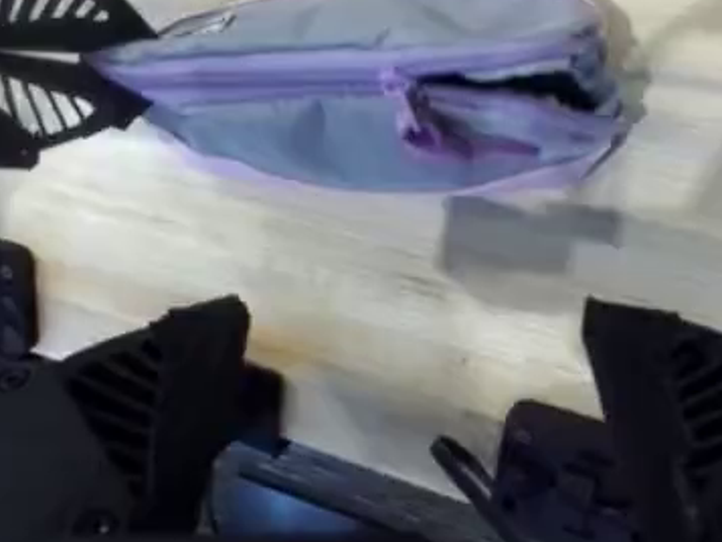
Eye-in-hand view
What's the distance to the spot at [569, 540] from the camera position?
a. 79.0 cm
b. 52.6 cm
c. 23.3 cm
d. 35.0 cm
d
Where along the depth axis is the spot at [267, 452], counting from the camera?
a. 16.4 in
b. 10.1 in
a
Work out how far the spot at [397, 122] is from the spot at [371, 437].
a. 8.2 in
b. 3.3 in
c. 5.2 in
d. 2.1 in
a
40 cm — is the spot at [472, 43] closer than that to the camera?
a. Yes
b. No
a
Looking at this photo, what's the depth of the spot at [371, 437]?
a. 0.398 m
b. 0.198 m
a
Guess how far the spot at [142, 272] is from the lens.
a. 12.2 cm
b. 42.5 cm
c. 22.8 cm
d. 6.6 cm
b
